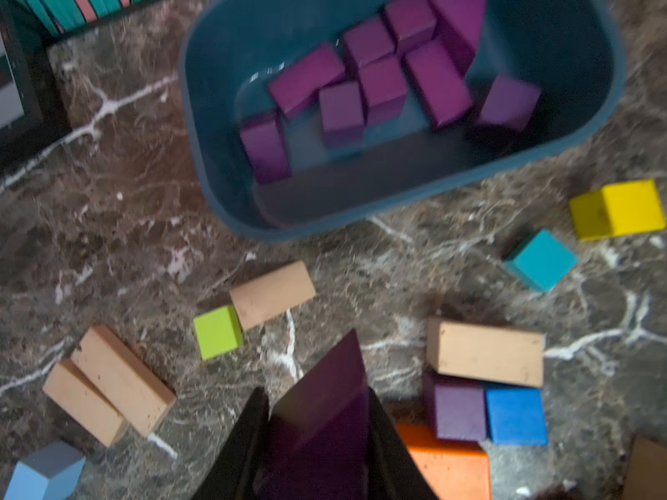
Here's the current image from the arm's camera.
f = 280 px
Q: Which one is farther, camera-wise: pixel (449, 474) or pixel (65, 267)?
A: pixel (65, 267)
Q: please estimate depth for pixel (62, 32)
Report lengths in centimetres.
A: around 28.5 cm
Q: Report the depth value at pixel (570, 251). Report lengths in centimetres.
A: around 19.9 cm
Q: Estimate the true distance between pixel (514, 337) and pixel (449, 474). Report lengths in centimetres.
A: around 8.7 cm
